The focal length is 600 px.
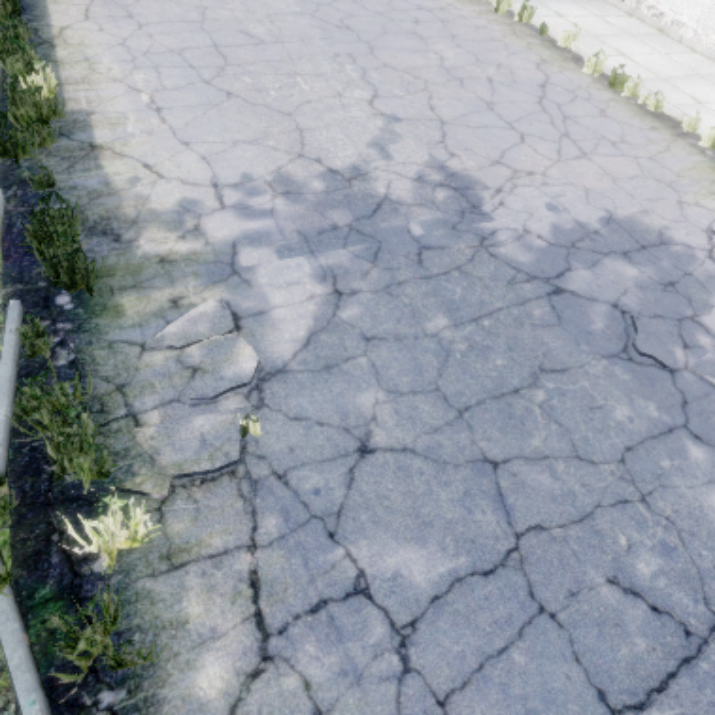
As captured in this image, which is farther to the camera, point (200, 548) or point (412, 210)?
point (412, 210)

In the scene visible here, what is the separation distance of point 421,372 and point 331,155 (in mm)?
3322

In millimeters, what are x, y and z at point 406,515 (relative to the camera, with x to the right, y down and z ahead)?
(342, 1000, 4023)

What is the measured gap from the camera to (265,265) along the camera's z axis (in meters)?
5.52

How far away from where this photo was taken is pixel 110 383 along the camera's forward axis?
4522 mm

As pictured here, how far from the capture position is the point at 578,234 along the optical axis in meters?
6.27

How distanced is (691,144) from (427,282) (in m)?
5.48

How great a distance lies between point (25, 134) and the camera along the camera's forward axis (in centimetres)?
610

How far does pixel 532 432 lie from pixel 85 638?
300 cm

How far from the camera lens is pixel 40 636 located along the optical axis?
3.49 meters

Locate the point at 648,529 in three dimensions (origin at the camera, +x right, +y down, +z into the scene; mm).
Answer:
(1988, 1153, 4050)

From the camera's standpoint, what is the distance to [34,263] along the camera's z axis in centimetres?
531

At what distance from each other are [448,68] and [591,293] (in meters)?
5.22

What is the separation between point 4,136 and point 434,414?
17.7 feet

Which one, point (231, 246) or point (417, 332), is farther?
point (231, 246)

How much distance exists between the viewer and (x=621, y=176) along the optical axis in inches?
284

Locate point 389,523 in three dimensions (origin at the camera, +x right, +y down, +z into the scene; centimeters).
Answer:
(23, 103, 398)

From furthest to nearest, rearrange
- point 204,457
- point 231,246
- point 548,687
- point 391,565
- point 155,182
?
point 155,182 → point 231,246 → point 204,457 → point 391,565 → point 548,687

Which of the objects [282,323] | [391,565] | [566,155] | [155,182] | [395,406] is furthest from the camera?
[566,155]

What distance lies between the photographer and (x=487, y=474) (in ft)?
14.0

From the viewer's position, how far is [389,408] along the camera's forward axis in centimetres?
457

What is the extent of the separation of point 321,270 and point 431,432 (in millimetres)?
1929

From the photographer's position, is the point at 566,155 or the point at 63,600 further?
the point at 566,155
